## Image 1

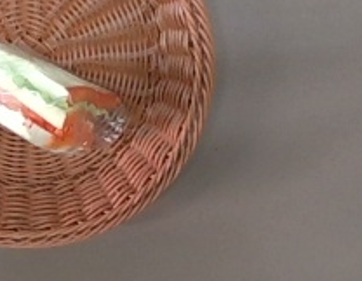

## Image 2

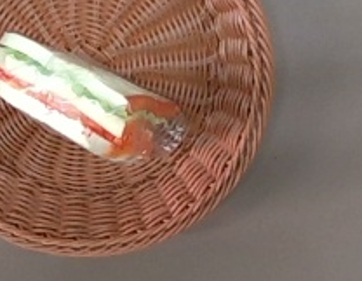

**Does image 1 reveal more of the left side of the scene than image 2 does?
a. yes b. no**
b

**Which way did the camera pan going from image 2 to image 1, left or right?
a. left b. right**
b

